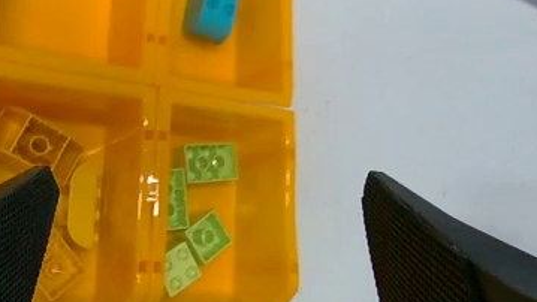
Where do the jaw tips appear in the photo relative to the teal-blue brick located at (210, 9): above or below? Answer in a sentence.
The jaw tips appear below the teal-blue brick located at (210, 9) in the photo.
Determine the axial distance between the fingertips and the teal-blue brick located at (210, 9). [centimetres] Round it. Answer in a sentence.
The axial distance from the jaws to the teal-blue brick located at (210, 9) is 30 cm.
